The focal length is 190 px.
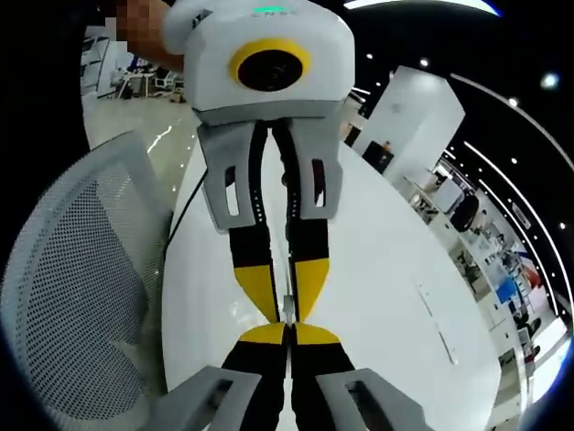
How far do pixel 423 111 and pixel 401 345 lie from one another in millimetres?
2683

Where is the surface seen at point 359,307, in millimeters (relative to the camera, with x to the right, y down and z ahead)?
(133, 166, 310)

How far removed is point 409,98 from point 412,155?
82.1cm

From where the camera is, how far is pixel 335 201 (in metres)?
0.118

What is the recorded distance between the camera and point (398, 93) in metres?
2.032

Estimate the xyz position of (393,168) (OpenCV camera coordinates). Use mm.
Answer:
(1396, -645, 2255)

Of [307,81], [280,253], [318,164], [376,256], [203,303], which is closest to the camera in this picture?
[307,81]

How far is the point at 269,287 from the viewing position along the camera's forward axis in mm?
120

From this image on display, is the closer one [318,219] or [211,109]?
[211,109]

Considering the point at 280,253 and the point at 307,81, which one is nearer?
the point at 307,81

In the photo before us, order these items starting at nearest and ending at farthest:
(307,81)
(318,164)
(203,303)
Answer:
(307,81) < (318,164) < (203,303)

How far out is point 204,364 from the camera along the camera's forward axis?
156mm

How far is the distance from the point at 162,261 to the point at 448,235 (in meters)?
2.548

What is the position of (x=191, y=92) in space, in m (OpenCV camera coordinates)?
(-0.043, -0.057, 0.068)

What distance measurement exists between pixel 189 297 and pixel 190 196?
0.186m

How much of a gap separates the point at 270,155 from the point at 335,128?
582 millimetres

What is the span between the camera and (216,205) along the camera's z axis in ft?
0.378

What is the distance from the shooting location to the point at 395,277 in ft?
1.407

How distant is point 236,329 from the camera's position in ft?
0.679

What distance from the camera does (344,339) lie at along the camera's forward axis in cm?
24.9

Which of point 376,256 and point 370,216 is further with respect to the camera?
point 370,216

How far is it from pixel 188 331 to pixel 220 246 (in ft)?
0.478

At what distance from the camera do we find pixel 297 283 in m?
0.122
